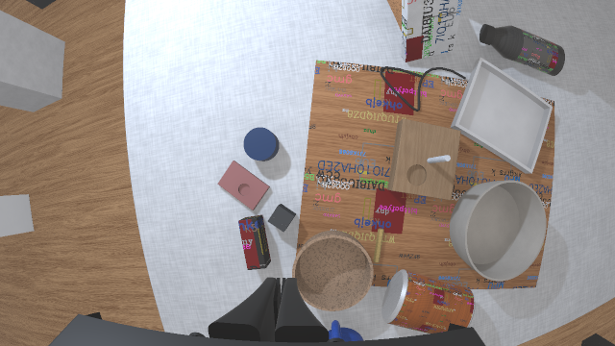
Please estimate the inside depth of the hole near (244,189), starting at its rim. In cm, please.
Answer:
0.5
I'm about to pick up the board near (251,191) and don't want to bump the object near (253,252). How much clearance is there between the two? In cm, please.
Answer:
0.8
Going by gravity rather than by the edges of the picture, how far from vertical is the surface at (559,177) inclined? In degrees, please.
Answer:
90
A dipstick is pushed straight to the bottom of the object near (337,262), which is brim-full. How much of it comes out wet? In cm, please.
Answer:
4.1
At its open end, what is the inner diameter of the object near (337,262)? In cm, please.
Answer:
9.4
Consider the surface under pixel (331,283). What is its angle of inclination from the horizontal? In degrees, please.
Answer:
0
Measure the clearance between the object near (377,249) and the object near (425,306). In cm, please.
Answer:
2.8
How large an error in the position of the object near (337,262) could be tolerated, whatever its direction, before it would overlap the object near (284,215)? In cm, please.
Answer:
3.0
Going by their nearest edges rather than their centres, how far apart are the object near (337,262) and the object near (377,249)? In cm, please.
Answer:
0.7
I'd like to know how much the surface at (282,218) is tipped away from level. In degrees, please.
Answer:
0
